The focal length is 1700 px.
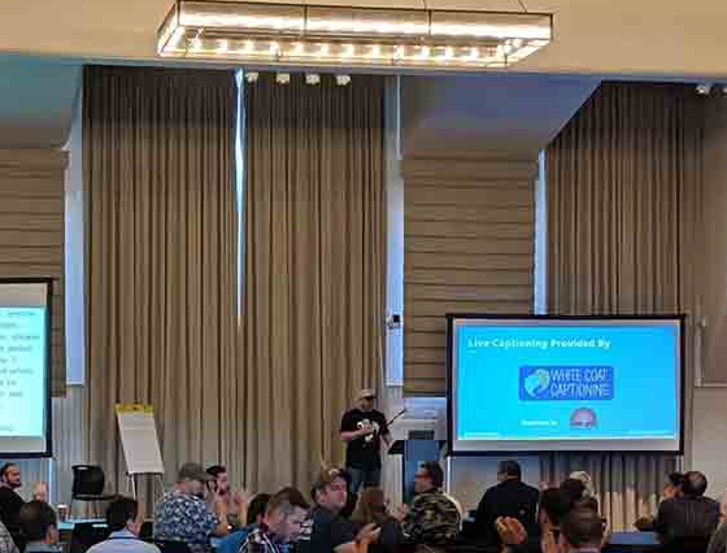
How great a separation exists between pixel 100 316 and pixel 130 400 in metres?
0.81

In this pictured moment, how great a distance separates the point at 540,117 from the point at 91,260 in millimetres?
4281

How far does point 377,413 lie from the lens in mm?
15152

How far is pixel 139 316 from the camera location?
15445 millimetres

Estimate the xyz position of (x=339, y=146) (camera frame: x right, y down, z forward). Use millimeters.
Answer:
(-230, -1241, 16182)

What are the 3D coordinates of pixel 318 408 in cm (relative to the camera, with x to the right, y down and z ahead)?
(-42, 123, 1583)

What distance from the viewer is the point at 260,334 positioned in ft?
51.7

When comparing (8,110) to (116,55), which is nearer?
(116,55)

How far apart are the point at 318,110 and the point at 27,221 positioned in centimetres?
303

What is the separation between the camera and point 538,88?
1501 centimetres

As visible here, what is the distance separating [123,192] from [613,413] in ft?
16.4

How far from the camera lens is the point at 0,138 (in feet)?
48.6

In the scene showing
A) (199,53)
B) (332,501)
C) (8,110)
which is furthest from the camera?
(8,110)

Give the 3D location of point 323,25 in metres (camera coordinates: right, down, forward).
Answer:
(-0.25, -1.56, 10.56)

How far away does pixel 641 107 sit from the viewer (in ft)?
55.0

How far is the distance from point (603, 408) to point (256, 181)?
388cm

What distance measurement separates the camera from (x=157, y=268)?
15.5 m

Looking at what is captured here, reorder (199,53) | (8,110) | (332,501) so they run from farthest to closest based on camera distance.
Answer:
(8,110)
(199,53)
(332,501)

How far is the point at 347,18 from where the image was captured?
34.6 feet

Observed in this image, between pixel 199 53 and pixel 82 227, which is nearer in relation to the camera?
pixel 199 53

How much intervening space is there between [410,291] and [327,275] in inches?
31.4

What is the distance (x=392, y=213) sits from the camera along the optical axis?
1634cm

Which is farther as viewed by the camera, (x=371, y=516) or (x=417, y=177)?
(x=417, y=177)
